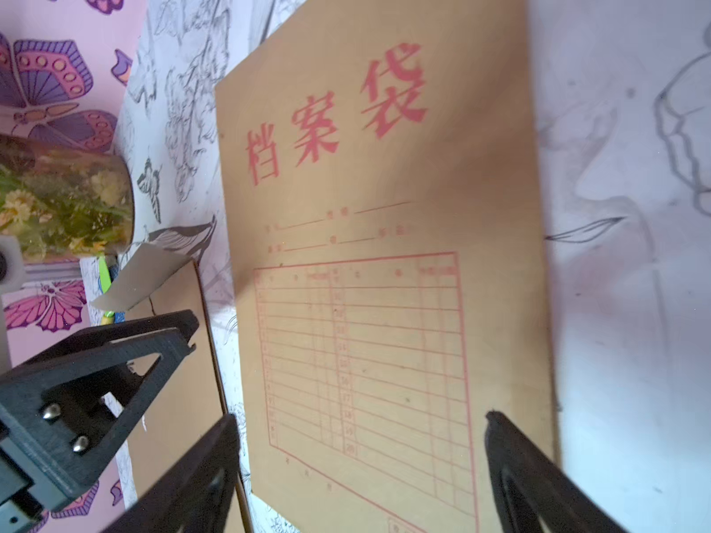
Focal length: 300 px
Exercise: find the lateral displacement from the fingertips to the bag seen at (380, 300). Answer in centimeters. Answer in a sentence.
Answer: Compared with the fingertips, the bag seen at (380, 300) sits off to the side by 1.0 cm right.
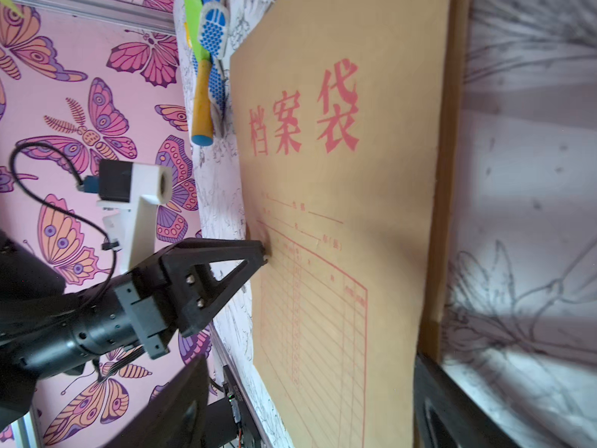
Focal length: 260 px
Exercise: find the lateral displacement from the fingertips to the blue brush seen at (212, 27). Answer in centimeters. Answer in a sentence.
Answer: Compared with the fingertips, the blue brush seen at (212, 27) sits off to the side by 10.2 cm left.
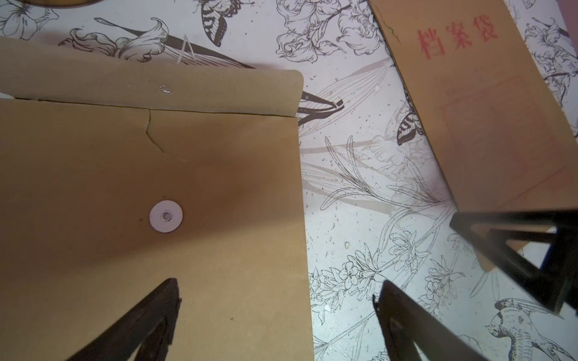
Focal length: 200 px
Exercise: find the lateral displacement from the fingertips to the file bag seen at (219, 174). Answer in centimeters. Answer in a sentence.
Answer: Compared with the fingertips, the file bag seen at (219, 174) sits off to the side by 5.4 cm left.
